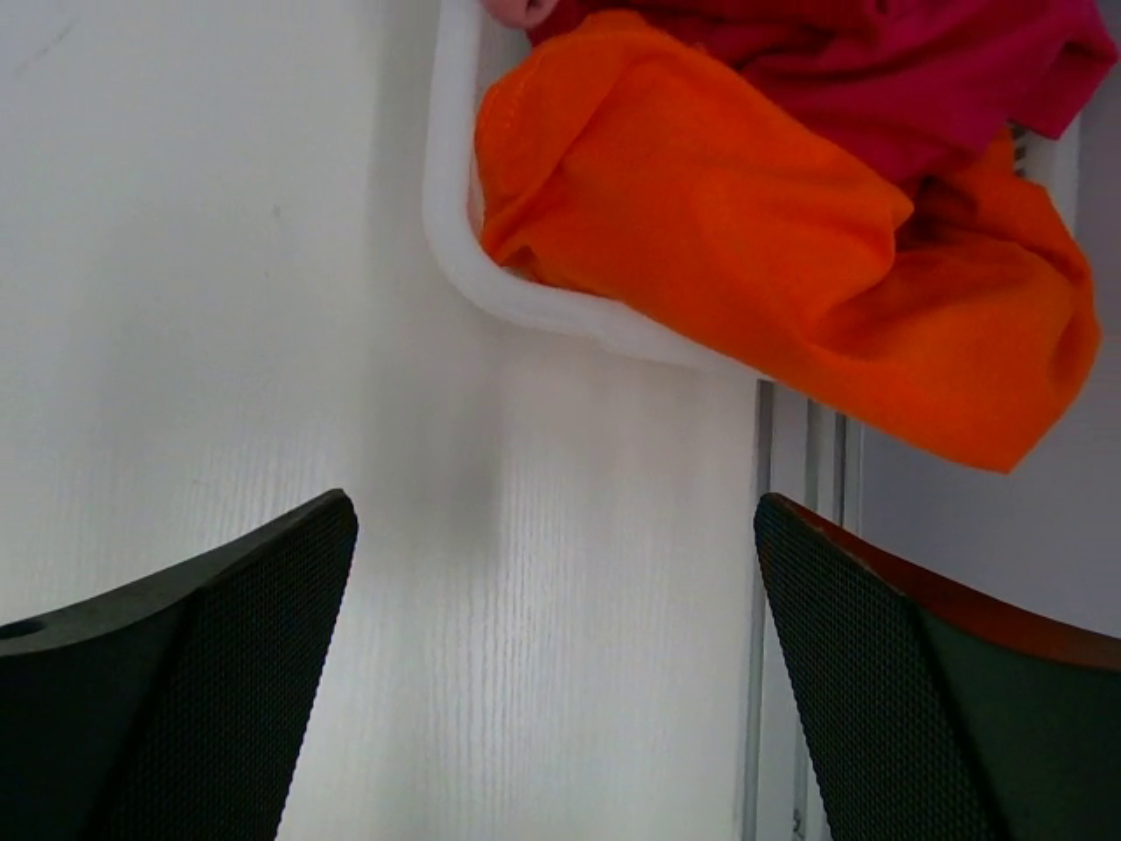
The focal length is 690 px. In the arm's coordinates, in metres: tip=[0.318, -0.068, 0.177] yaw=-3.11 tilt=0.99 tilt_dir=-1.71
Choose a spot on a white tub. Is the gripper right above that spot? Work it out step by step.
White tub: pixel (459, 263)
Going straight down, the gripper lands at: (465, 493)
Gap right in the picture ≈ -0.015 m
Gap up in the picture ≈ 0.072 m
Picture right, in the arm's axes = (cos(yaw), sin(yaw)) = (cos(-3.11), sin(-3.11)) = (-1.000, -0.032)
Picture up, in the arm's axes = (-sin(yaw), cos(yaw)) = (0.032, -1.000)
Move = gap right × picture right + gap up × picture up = -0.015 × (-1.000, -0.032) + 0.072 × (0.032, -1.000) = (0.017, -0.072) m
Target = tip + move = (0.318, -0.068) + (0.017, -0.072) = (0.335, -0.140) m
Distance to move = √(0.017² + (-0.072)²) = 0.074 m
Lined up (within 0.02 m)? 0.074 ≥ 0.02, so no
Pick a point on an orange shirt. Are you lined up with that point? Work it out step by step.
Orange shirt: pixel (736, 230)
Going straight down, the gripper lands at: (465, 493)
Gap right in the picture ≈ 0.061 m
Gap up in the picture ≈ 0.077 m
Picture right, in the arm's axes = (cos(yaw), sin(yaw)) = (cos(-3.11), sin(-3.11)) = (-1.000, -0.032)
Picture up, in the arm's axes = (-sin(yaw), cos(yaw)) = (0.032, -1.000)
Move = gap right × picture right + gap up × picture up = 0.061 × (-1.000, -0.032) + 0.077 × (0.032, -1.000) = (-0.059, -0.079) m
Target = tip + move = (0.318, -0.068) + (-0.059, -0.079) = (0.259, -0.147) m
Distance to move = √((-0.059)² + (-0.079)²) = 0.099 m
Lined up (within 0.02 m)? 0.099 ≥ 0.02, so no
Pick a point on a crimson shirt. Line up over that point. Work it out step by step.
Crimson shirt: pixel (876, 72)
Going straight down, the gripper lands at: (465, 493)
Gap right in the picture ≈ 0.129 m
Gap up in the picture ≈ 0.150 m
Picture right, in the arm's axes = (cos(yaw), sin(yaw)) = (cos(-3.11), sin(-3.11)) = (-1.000, -0.032)
Picture up, in the arm's axes = (-sin(yaw), cos(yaw)) = (0.032, -1.000)
Move = gap right × picture right + gap up × picture up = 0.129 × (-1.000, -0.032) + 0.150 × (0.032, -1.000) = (-0.124, -0.154) m
Target = tip + move = (0.318, -0.068) + (-0.124, -0.154) = (0.194, -0.222) m
Distance to move = √((-0.124)² + (-0.154)²) = 0.198 m
Lined up already (within 0.02 m)? 0.198 ≥ 0.02, so no
